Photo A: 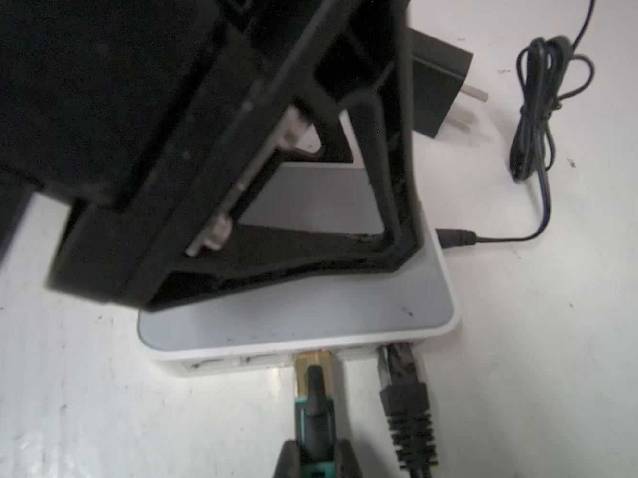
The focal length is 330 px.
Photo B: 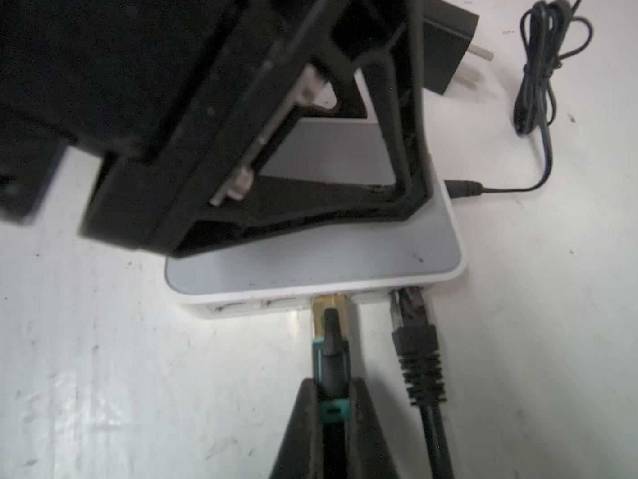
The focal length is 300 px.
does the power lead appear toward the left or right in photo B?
Right.
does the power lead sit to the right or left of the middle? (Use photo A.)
Right.
